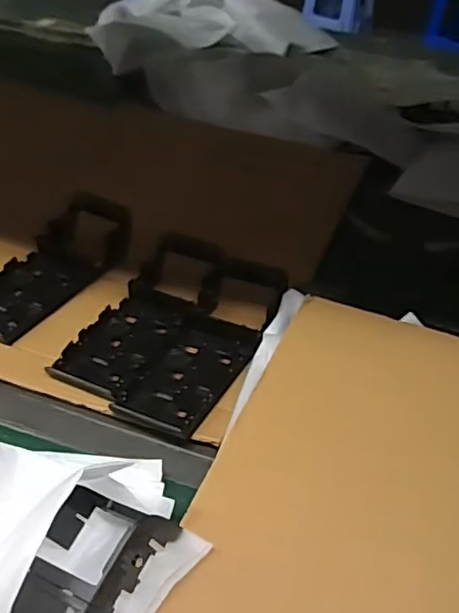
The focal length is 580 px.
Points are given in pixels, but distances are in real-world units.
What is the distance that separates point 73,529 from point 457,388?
0.337 m

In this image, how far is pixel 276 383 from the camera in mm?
477

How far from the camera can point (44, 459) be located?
41.5 centimetres

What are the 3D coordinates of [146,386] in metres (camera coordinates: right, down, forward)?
(-0.075, 0.076, 0.519)

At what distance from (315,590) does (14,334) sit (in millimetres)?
384

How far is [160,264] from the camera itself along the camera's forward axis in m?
0.664

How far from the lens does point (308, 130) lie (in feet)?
3.121

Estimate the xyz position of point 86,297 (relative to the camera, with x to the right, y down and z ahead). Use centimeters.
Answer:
(-14.9, -0.1, 63.0)

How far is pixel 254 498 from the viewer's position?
39.0 cm

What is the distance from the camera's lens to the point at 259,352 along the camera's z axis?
0.543 m

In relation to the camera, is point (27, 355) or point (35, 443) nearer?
point (35, 443)

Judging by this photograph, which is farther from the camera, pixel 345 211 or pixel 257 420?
pixel 345 211

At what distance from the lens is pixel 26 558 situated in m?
0.307

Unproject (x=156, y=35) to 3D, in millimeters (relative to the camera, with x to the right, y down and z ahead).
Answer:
(-119, -412, 1109)

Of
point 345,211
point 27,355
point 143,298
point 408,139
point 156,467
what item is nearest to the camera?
point 156,467

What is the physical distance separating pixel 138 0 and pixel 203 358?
0.873 m

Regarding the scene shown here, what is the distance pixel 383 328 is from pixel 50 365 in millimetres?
306

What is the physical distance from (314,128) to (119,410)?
0.605m

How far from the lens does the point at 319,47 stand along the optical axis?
4.233 feet

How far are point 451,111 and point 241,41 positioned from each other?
1.306ft

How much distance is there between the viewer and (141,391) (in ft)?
1.683

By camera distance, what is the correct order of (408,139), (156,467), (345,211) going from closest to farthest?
(156,467) < (345,211) < (408,139)
